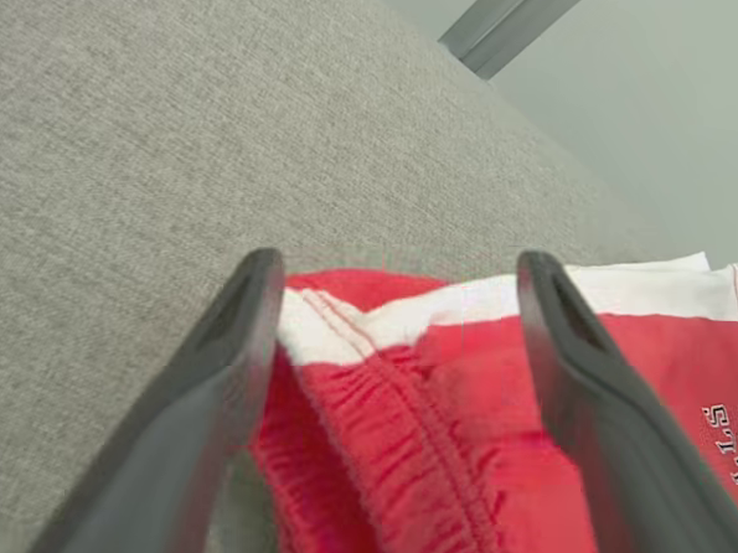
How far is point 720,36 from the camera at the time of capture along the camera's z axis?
58.0 cm

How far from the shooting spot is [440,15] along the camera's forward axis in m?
0.609

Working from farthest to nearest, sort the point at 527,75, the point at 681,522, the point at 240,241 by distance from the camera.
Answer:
the point at 527,75 → the point at 240,241 → the point at 681,522

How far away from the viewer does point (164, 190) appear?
0.524 ft

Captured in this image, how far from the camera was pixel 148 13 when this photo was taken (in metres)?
0.186

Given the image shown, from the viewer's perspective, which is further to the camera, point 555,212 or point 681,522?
point 555,212

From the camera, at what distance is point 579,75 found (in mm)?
636

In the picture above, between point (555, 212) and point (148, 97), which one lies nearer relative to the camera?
point (148, 97)

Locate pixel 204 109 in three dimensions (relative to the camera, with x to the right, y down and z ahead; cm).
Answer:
(-5.0, -5.1, 18.1)

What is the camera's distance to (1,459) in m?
0.114

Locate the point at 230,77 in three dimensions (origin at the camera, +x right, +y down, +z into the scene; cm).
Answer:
(-4.5, -6.6, 19.5)

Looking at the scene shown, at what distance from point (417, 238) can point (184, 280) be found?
9.2cm

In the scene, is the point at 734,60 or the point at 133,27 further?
the point at 734,60

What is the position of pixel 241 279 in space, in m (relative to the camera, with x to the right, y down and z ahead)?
(-0.020, 0.000, 0.097)

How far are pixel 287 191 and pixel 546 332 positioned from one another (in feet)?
0.382

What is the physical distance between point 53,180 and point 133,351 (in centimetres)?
4.6

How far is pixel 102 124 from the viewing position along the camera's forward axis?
15.8 centimetres

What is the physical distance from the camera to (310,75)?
0.736 feet

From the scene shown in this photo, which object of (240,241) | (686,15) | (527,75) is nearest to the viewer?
(240,241)

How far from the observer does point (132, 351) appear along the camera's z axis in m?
0.136

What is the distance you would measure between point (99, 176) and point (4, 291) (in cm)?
3.8

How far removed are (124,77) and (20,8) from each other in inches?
1.23

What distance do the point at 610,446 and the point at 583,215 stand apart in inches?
10.68
